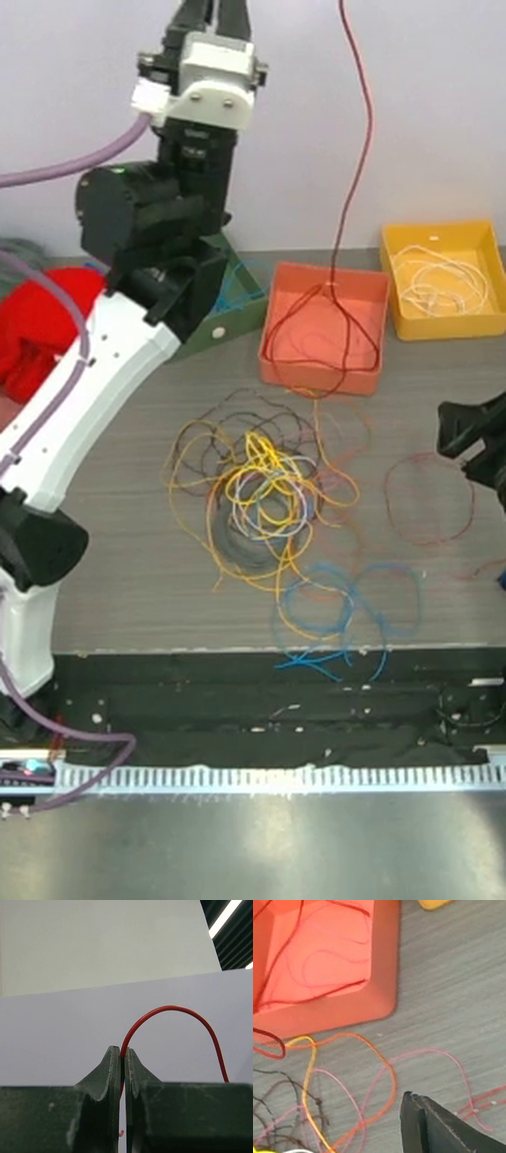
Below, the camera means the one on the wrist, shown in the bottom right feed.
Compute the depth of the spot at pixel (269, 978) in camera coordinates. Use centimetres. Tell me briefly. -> Roughly 56.4 centimeters.
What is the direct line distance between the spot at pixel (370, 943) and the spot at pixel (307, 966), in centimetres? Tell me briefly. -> Approximately 13.7 centimeters.
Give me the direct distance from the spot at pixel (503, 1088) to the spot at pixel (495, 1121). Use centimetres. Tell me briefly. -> Around 2.7 centimeters, point to point.
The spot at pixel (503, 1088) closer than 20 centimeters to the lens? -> No.
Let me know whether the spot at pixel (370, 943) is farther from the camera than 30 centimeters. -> Yes.
